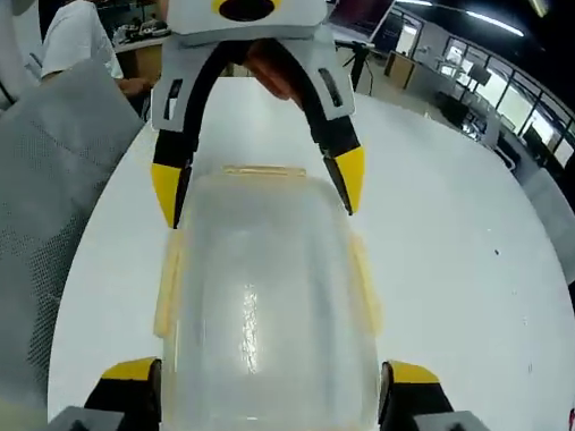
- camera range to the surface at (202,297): 0.161 m
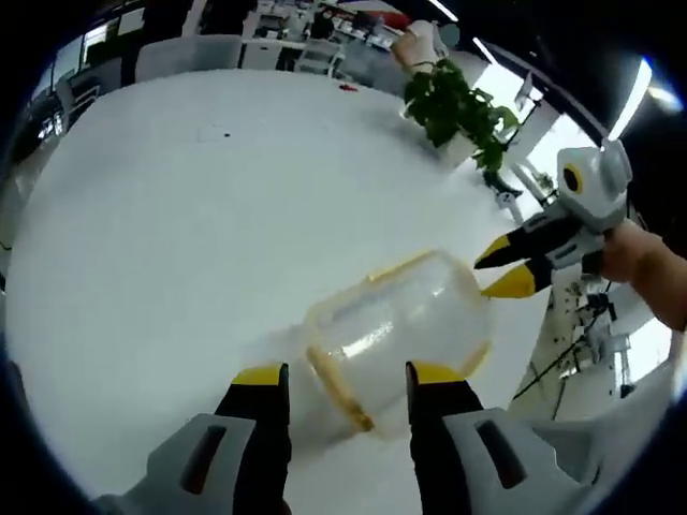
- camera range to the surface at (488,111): 0.430 m
